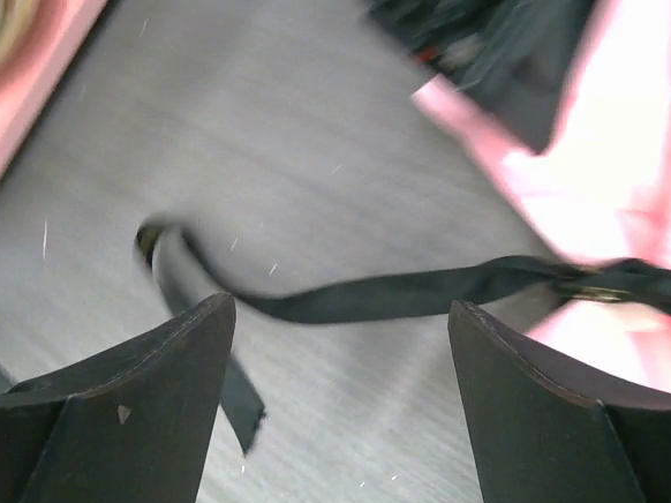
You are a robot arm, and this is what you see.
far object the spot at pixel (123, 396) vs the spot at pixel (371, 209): spot at pixel (371, 209)
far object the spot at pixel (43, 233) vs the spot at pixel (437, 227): spot at pixel (43, 233)
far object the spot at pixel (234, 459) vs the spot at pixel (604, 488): spot at pixel (234, 459)
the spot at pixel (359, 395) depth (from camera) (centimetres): 26
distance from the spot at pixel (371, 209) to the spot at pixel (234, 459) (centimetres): 18
